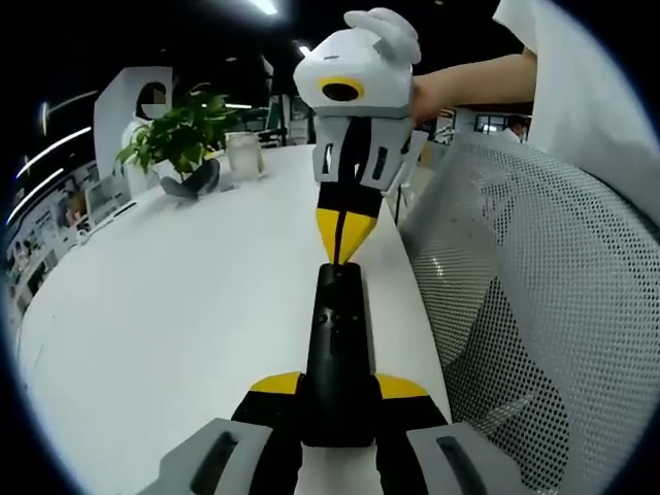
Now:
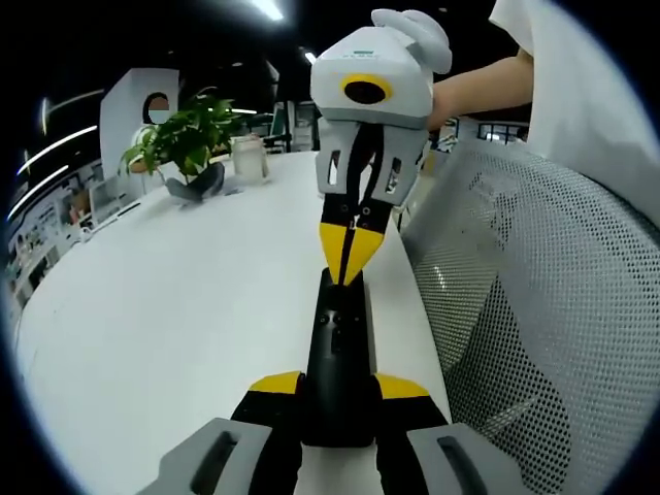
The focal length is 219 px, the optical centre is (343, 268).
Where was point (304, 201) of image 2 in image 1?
[300, 195]
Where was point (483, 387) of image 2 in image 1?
[482, 383]
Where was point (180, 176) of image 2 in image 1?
[175, 174]
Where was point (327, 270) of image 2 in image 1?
[325, 266]
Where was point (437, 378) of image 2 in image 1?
[437, 377]
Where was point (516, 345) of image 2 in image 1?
[515, 343]
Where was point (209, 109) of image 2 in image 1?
[203, 105]
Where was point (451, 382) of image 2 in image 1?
[450, 378]
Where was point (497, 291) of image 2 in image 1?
[496, 287]
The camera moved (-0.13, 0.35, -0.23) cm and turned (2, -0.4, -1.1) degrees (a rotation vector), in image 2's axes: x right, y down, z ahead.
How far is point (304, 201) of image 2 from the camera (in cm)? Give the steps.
Match in image 1: (300, 195)
Lens distortion: small
Corrected for the turn = (300, 195) rotated by (-2, 0.4, 1.1) degrees = (303, 203)
Disparity in y = 203 - 201 = 2 px, too small to triangulate
Depth by eye ~ 40.4 cm
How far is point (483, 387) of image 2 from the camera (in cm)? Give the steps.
Match in image 1: (482, 383)
Lens distortion: too large to triangulate
Depth by eye ~ 11.4 cm
